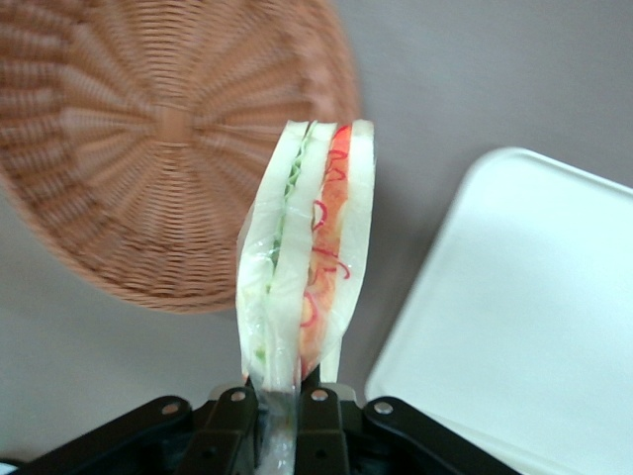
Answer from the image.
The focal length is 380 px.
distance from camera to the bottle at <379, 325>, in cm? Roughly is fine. no bottle in this image
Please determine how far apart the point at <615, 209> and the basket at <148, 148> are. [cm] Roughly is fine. 37
